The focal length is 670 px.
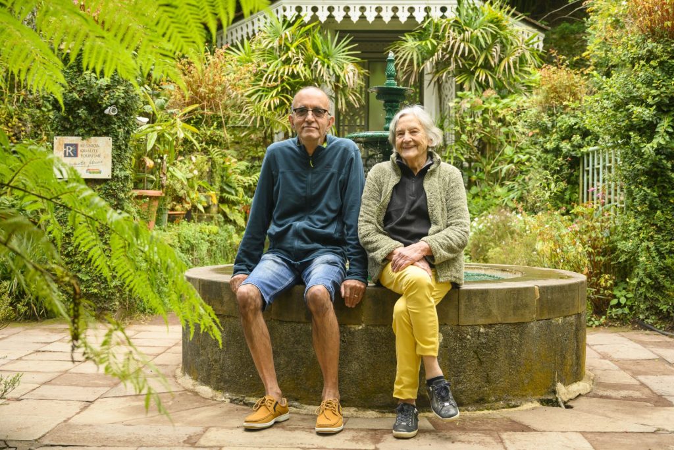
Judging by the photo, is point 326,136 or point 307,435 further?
point 326,136

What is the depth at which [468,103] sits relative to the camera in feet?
34.4

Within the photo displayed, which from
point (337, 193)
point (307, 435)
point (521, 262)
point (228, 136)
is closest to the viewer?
point (307, 435)

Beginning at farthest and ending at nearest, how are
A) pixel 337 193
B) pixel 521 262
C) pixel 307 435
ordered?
pixel 521 262 > pixel 337 193 > pixel 307 435

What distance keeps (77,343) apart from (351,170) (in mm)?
2483

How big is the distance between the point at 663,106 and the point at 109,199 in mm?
4465

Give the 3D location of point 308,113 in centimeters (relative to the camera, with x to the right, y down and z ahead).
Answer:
(-15, -57, 344)

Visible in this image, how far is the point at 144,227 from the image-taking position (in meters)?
1.18

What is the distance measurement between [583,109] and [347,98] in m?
4.61

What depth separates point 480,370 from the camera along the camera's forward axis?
3.31 meters

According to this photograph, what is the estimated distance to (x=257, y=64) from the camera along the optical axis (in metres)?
11.4

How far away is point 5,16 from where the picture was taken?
1064mm

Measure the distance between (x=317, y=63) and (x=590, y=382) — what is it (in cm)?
809

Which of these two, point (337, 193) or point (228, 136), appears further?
point (228, 136)

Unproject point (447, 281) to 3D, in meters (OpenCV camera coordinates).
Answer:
(0.53, 0.27, 3.21)

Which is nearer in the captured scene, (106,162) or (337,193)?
(337,193)

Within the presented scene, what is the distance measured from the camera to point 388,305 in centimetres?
328

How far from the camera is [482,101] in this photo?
1048 centimetres

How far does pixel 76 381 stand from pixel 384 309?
1.86 meters

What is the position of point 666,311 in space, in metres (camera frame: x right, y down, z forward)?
(2.64, 0.69, 5.37)

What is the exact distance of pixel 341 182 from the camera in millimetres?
3467

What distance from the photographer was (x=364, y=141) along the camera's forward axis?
5.11 metres

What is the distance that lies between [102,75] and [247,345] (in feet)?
9.80
